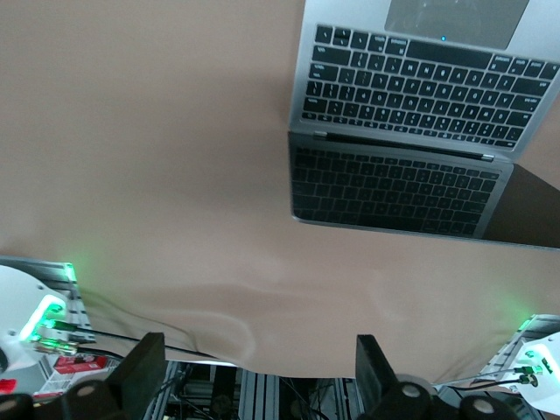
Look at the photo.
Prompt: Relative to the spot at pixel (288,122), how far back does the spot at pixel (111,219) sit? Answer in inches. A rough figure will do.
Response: Something like 3 inches.

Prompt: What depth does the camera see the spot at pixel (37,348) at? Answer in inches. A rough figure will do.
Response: Close to 22 inches.

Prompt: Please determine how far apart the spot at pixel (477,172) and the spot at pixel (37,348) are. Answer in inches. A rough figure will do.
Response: That's roughly 28 inches.

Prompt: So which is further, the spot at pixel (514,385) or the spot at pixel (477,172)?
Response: The spot at pixel (514,385) is the more distant one.

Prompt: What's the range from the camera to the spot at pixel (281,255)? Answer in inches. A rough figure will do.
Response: 21 inches, roughly.

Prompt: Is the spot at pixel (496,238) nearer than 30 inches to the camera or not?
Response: Yes

